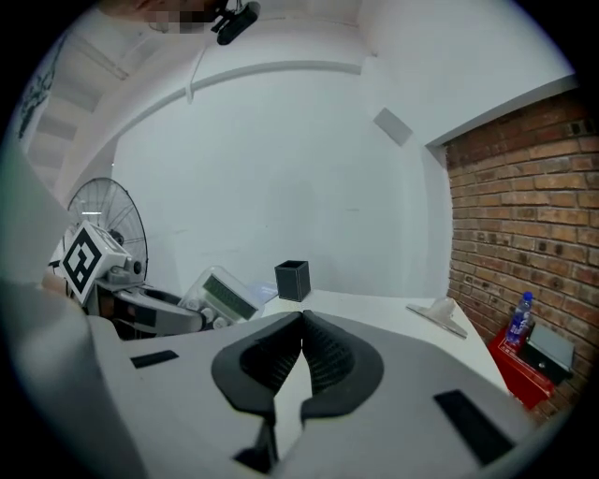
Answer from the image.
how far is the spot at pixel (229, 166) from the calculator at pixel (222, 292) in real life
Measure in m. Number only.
0.86

